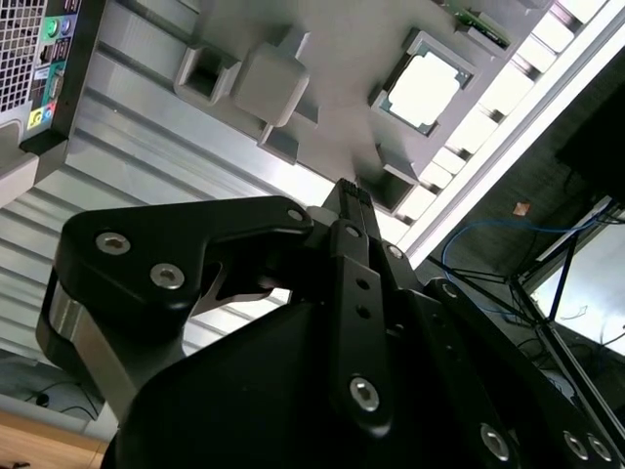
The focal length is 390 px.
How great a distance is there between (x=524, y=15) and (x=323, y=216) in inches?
10.11

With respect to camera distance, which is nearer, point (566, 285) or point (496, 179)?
point (496, 179)

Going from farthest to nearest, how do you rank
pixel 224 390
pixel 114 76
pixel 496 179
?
pixel 496 179 → pixel 114 76 → pixel 224 390

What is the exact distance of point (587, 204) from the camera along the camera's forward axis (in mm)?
1152

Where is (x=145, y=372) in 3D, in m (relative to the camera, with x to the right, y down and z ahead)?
(-0.030, 0.025, 0.068)

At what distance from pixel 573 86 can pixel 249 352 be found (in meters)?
0.35

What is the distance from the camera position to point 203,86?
11.13 inches

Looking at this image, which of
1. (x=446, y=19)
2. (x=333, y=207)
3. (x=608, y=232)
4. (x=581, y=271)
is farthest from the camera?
(x=581, y=271)

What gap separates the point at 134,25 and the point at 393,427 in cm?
32.9

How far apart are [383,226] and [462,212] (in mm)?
76

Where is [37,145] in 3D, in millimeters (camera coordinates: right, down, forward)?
(-210, -67, 293)

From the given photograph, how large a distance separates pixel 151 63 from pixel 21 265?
27.3 centimetres

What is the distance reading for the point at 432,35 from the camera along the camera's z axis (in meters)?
0.28

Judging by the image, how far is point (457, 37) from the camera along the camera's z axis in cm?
28.6

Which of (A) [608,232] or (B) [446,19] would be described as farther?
(A) [608,232]

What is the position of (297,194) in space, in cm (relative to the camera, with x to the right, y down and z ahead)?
(-1.3, -3.5, 36.4)

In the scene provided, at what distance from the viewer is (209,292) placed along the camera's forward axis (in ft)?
0.33

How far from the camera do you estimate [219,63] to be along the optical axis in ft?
0.94

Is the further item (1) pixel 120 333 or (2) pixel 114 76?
(2) pixel 114 76

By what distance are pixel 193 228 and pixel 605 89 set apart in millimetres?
1419

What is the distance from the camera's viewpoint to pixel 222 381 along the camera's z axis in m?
0.06

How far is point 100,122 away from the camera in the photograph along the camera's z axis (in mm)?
329

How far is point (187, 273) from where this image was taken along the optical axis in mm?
78
